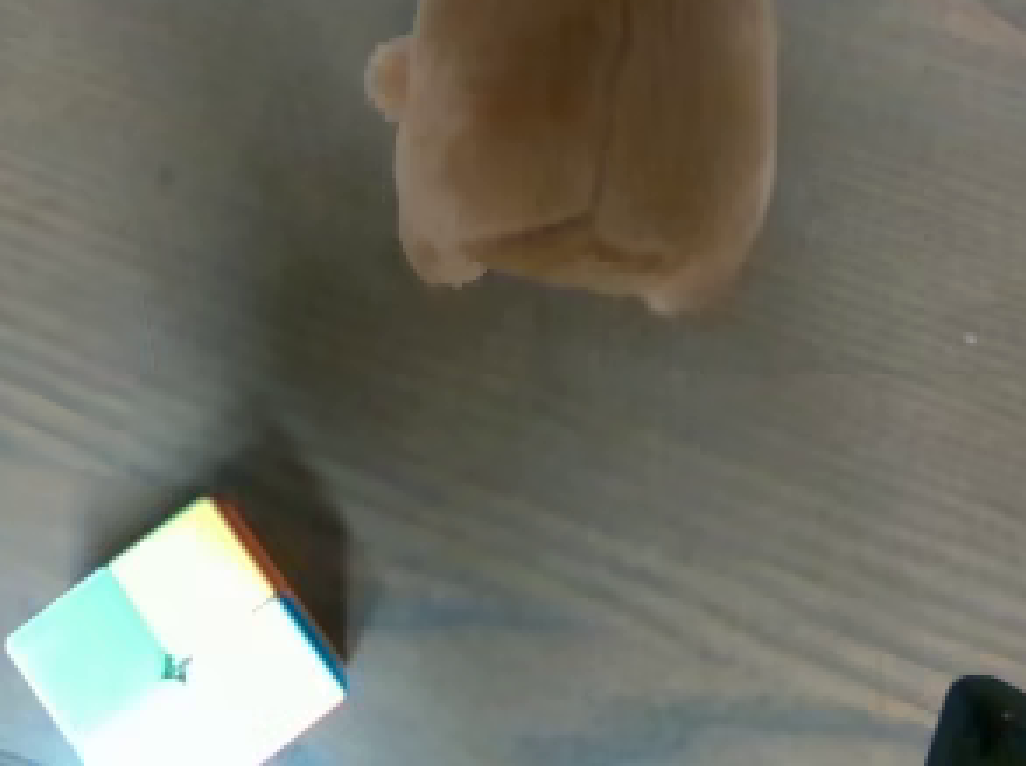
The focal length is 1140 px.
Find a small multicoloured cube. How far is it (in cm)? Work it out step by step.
Pixel: (173, 659)
Edge pixels: (74, 745), (288, 593)
Span in the image = sqrt((288 - 74)^2 + (745 - 593)^2) = 262 px
True span: about 5.0 cm
Depth = focal length * true span / span in the image = 1140 * 5.0 / 262 = 21.8 cm
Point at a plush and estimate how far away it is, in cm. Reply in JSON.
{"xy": [569, 89], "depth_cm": 22.5}
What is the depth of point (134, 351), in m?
0.287
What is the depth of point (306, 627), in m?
0.228
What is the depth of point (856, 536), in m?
0.284
